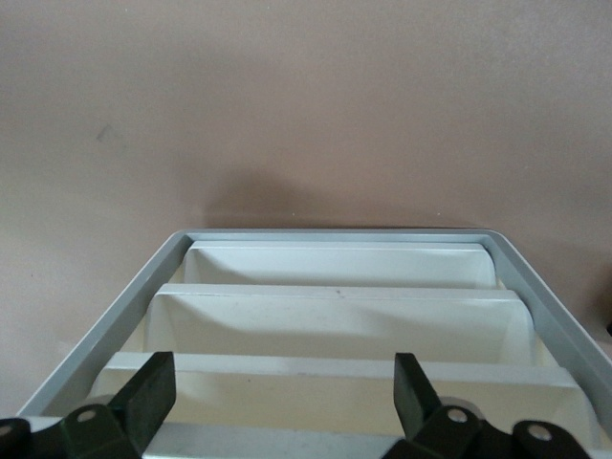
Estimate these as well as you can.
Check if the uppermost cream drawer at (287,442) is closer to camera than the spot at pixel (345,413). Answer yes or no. yes
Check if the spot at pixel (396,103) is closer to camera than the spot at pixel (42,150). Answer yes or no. yes
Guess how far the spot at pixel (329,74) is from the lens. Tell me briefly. Approximately 273 mm.
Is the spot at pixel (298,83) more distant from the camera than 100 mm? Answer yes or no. yes
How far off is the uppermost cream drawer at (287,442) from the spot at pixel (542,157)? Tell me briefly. It comes to 270 mm.
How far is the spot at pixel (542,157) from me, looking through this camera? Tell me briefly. It's about 279 mm away.
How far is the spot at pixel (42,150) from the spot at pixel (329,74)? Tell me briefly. Estimated: 268 mm.
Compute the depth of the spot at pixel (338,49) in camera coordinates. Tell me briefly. Depth: 265 mm.
